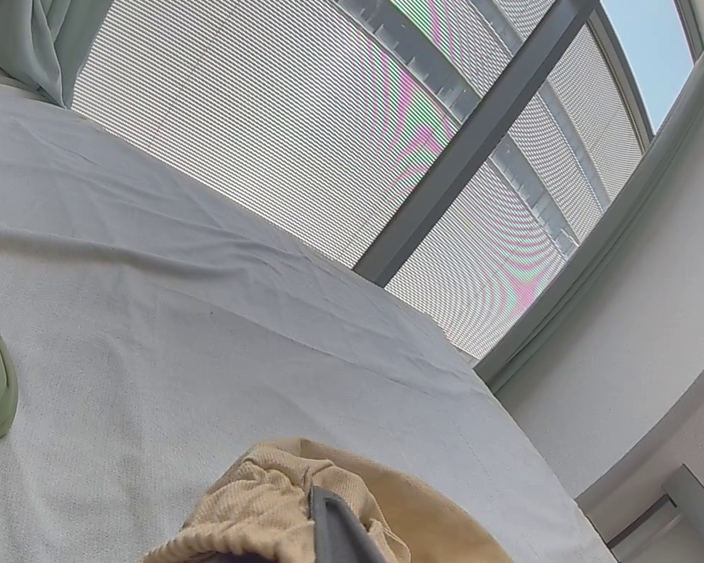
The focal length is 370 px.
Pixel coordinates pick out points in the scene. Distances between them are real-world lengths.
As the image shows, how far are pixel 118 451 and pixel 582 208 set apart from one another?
221.0 cm

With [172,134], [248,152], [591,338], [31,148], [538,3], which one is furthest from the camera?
[591,338]

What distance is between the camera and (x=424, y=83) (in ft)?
4.270

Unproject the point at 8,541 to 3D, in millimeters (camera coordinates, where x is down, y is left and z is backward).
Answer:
(148, 188, -122)

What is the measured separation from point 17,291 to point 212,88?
0.958 meters

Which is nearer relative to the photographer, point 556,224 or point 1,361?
point 1,361

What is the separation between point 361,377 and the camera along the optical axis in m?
0.649

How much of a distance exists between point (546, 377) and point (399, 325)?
1216mm

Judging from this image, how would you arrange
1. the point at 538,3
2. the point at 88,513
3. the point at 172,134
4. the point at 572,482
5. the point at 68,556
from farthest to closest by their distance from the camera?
the point at 572,482 → the point at 538,3 → the point at 172,134 → the point at 88,513 → the point at 68,556

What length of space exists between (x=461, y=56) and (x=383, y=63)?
350 mm

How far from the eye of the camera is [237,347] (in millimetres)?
462

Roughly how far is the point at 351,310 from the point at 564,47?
142.2 cm

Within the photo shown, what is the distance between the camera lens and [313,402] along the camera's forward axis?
47.9 centimetres

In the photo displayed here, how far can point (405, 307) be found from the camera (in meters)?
1.510

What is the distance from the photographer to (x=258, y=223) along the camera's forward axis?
1086 millimetres

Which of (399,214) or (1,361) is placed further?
(399,214)

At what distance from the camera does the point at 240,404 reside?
0.373 metres

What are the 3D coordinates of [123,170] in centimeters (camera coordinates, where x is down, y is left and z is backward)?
(-25.0, 48.9, -69.5)

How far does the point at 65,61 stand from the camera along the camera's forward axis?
0.711m

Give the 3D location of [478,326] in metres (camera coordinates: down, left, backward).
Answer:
(0.233, -0.680, -1.943)

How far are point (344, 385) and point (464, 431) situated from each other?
1.188 feet

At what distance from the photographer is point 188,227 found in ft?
2.235

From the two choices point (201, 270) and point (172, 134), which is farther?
point (172, 134)
